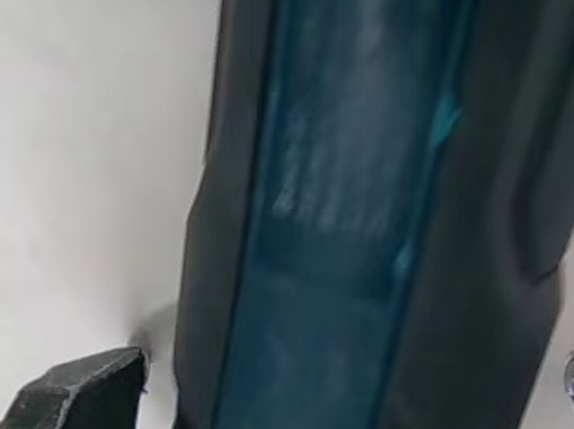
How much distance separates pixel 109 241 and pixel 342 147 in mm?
45

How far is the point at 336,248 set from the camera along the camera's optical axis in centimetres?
6.3

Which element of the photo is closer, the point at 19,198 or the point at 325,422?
the point at 325,422

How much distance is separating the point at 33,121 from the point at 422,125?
0.164ft

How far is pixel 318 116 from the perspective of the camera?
2.42 inches

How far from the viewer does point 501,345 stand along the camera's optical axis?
70 mm

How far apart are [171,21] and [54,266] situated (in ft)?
0.120

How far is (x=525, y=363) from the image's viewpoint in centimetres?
7.4

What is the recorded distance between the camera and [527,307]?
0.233 ft

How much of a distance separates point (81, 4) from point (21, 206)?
0.027 metres

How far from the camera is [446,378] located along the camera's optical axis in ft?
0.224

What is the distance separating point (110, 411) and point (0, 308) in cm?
2.4

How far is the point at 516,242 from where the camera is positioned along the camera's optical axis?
0.066 m

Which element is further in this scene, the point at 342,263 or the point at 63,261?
the point at 63,261

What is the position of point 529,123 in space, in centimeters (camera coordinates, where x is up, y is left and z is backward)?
(0.8, -2.1, -6.2)

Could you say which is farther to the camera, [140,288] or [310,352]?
[140,288]

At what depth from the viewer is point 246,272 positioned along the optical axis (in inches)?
2.68

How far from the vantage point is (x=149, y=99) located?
86 mm

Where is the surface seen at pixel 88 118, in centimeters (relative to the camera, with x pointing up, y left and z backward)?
(1.1, 2.3, -8.8)

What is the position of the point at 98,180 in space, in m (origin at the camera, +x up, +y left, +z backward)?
(0.004, 0.023, -0.091)
